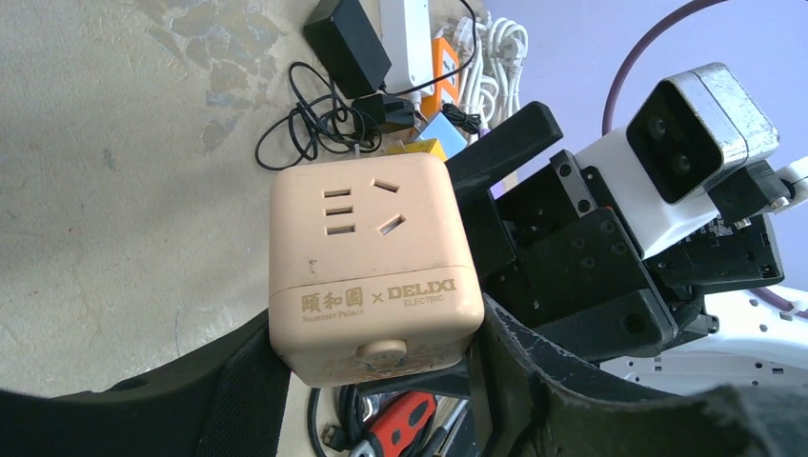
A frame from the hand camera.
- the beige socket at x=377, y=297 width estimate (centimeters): 5.4
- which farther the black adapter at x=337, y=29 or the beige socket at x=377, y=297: black adapter
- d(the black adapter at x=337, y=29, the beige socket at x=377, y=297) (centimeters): 26.7
